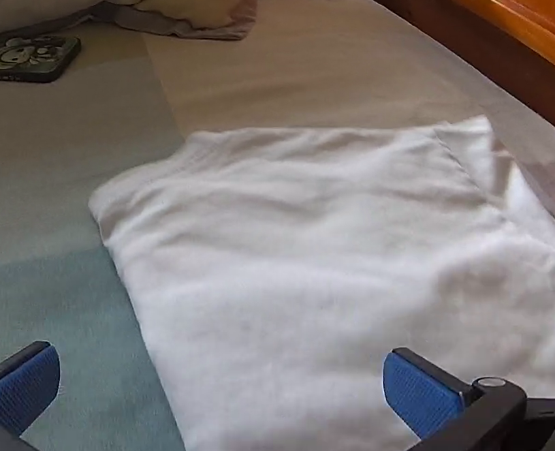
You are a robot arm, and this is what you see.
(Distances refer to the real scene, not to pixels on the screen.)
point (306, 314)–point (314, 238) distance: 4.7 centimeters
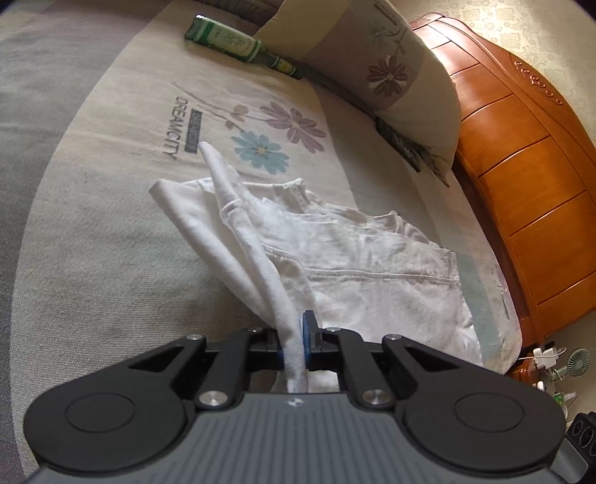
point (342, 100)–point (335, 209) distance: 37.4 centimeters
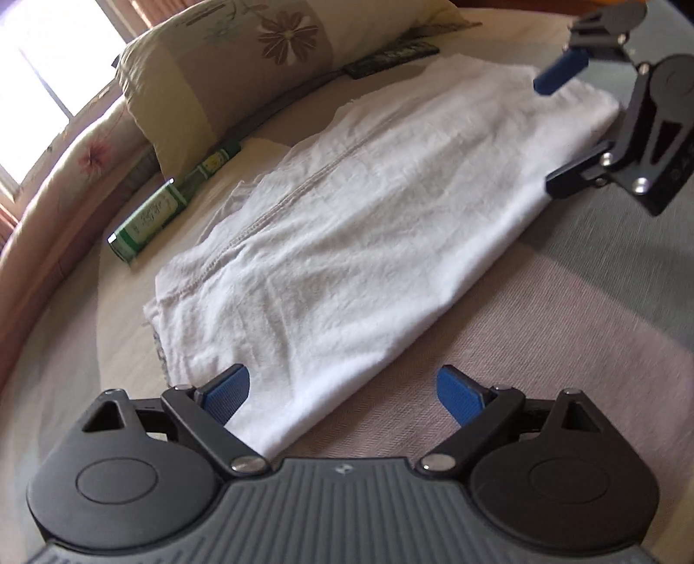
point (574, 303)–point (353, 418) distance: 13.5 centimeters
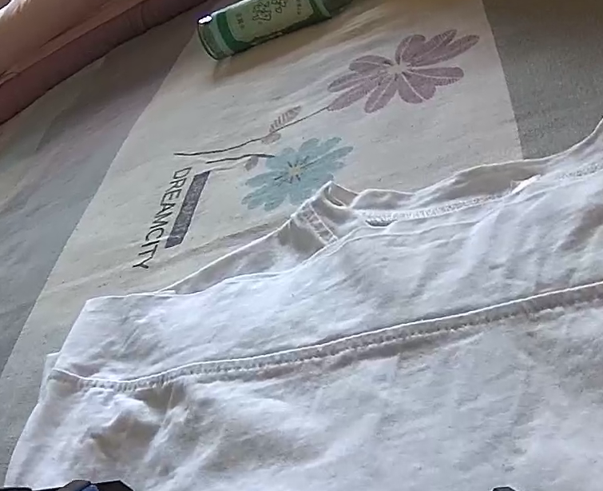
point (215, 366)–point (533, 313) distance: 13.7 centimeters
